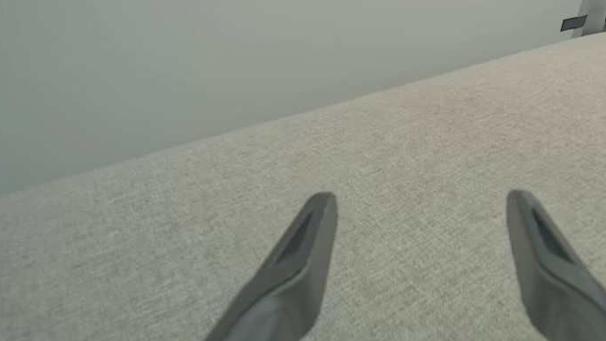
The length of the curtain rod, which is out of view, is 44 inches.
Operator: Estimate the distance that separates the spot at pixel column 505, row 336 and the spot at pixel column 352, row 29. (in cm)
Robot: 42.4
Operator: Let me check the distance from the spot at pixel column 400, row 140 to the pale wall at pixel column 193, row 6. (in cm)
Robot: 27.3
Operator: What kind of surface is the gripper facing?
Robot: It is facing a flat, speckled surface that looks like carpet or fabric, with a plain wall behind it.
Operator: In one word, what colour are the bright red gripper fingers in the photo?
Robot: Grey
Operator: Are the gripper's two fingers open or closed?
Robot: Open
Operator: the spot at pixel column 458, row 278 further from lens than the pale wall at pixel column 193, row 6
(yes/no)
Robot: No.
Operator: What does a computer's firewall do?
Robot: It monitors network traffic and blocks connections that its rules don't allow.
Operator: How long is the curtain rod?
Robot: 44 inches
Operator: Could you tell me how far apart the spot at pixel column 156, row 45 and the spot at pixel column 458, row 278 really are? (in cm)
Robot: 37.0
